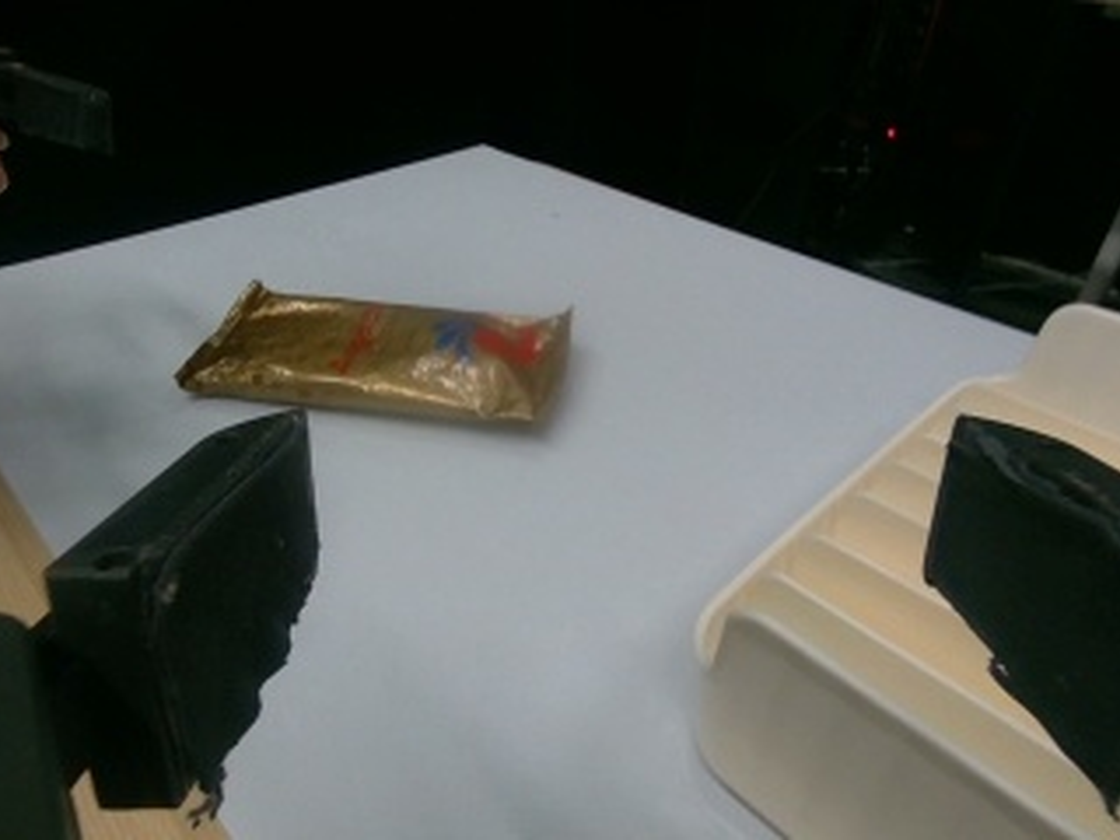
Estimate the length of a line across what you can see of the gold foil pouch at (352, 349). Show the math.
True span ≈ 19.1 cm
Opposite edges: (211, 337), (560, 368)
Span in the image = sqrt((560 - 211)^2 + (368 - 337)^2) = 350 px
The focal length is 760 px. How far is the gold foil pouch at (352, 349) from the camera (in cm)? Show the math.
Depth = focal length * true span / span in the image = 760 * 19.1 / 350 = 41.5 cm
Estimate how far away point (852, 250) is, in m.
1.958
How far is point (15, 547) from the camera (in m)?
0.337
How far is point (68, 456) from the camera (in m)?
0.360
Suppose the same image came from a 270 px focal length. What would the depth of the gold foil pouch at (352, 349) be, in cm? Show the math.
Depth = focal length * true span / span in the image = 270 * 19.1 / 350 = 14.7 cm
